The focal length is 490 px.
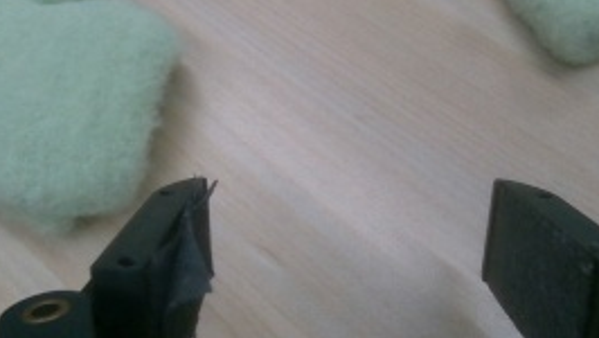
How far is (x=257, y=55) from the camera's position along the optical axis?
0.518ft

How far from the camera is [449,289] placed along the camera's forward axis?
0.395 feet

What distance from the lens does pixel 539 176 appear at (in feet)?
0.432

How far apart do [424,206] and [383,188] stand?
12mm

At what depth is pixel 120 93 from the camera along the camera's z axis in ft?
0.411

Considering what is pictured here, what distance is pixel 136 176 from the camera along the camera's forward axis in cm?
12.7

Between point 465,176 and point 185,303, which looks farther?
point 465,176

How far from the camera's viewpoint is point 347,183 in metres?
0.135

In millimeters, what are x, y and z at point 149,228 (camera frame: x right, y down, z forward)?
(-23, 9, 76)

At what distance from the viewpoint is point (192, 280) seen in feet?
0.249

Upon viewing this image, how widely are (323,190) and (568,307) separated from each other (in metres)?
0.074

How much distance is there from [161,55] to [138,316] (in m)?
0.087

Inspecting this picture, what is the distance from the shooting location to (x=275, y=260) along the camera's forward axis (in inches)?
5.01

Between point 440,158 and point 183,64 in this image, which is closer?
point 440,158

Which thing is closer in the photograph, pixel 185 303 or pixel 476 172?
pixel 185 303

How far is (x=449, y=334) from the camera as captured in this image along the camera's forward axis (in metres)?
0.116

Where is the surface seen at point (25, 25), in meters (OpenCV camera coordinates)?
(-0.080, -0.042, 0.143)

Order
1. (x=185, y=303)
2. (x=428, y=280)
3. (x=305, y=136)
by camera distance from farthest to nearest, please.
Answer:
(x=305, y=136), (x=428, y=280), (x=185, y=303)

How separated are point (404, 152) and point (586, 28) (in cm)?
6.1

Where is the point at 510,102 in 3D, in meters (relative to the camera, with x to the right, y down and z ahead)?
(0.061, -0.019, 0.143)

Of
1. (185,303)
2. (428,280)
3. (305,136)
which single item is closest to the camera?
(185,303)
